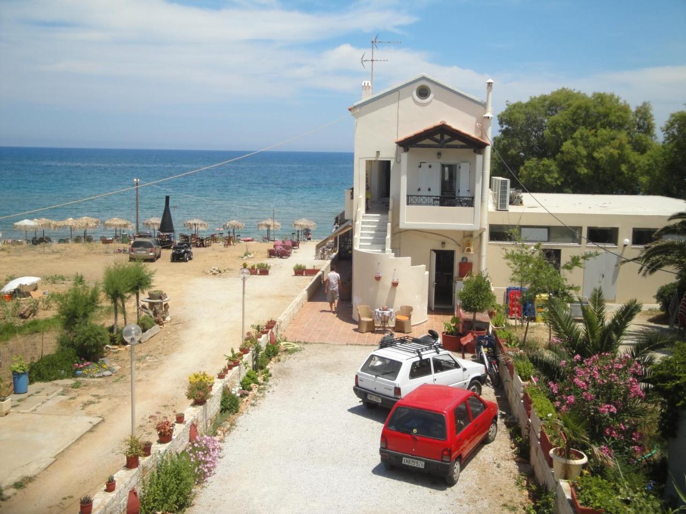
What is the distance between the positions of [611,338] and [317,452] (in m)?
6.19

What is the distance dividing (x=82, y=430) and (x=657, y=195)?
32.3m

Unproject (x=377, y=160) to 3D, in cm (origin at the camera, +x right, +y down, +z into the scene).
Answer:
(151, -422, 2634)

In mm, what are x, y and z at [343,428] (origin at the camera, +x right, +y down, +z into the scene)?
(6, 3616, 12695)

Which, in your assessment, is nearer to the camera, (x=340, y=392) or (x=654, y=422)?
(x=654, y=422)

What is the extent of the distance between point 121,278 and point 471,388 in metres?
12.0

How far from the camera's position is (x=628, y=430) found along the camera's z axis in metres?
9.63

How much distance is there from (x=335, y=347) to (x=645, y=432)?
9.67m

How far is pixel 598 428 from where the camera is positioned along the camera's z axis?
9.77 m

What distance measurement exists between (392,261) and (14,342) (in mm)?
12584

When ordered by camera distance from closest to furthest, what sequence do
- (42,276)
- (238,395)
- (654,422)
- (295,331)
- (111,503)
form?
(111,503)
(654,422)
(238,395)
(295,331)
(42,276)

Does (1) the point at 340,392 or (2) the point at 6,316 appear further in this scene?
(2) the point at 6,316

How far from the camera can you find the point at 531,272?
16.5 meters

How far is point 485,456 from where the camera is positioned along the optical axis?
1149 centimetres

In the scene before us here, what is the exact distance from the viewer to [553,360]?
1204 cm

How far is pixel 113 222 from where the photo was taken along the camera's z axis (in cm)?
4603

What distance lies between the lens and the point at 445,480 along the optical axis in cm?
1018

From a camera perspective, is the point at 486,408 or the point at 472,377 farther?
the point at 472,377

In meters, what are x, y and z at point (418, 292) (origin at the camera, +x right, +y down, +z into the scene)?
(2.52, 1.19, 20.11)

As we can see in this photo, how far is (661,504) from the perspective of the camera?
304 inches

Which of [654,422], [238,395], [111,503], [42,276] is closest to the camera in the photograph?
[111,503]

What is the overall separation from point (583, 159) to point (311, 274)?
22469mm

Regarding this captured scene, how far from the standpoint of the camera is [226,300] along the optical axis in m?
25.8
